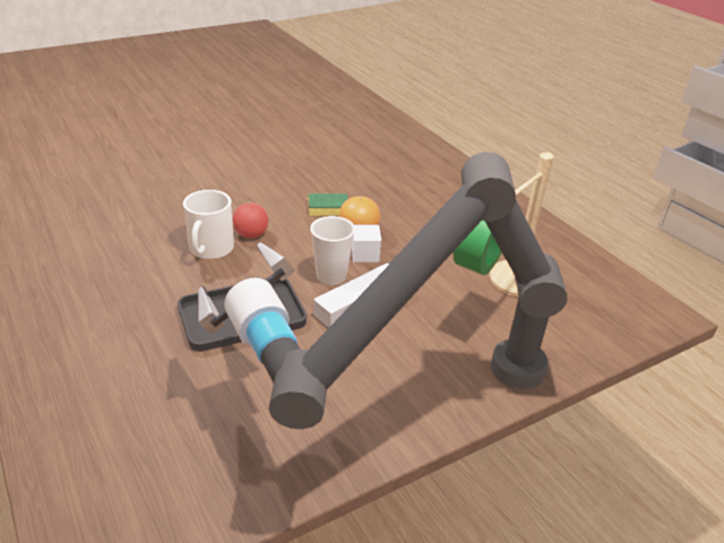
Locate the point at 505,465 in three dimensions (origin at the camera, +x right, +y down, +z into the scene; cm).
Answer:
(37.2, 50.5, 178.6)

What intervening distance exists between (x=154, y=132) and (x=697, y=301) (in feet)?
6.138

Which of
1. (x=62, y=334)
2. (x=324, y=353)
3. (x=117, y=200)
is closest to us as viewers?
(x=324, y=353)

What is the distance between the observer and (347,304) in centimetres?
117.4

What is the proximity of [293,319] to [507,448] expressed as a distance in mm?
907

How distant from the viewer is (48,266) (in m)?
1.276

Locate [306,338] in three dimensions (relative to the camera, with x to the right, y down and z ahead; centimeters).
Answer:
(-9.5, 11.4, 115.4)

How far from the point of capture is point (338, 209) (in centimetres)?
146.0

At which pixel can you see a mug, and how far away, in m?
[208,227], 1.280 m

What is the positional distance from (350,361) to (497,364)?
338 millimetres

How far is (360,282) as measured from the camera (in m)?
1.225

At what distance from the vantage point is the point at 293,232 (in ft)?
4.627

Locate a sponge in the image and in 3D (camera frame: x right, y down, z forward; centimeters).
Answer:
[326,204], at (-7.7, -14.4, 146.0)

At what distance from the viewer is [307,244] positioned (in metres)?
1.377

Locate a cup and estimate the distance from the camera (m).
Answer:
[332, 250], 1.217 m

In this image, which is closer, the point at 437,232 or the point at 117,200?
the point at 437,232

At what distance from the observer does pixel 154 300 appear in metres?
1.213

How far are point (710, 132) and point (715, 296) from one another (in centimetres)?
56.6

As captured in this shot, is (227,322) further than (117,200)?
No

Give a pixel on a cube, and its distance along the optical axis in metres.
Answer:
(365,244), 1.316 metres

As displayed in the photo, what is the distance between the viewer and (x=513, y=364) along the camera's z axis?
1.081 meters
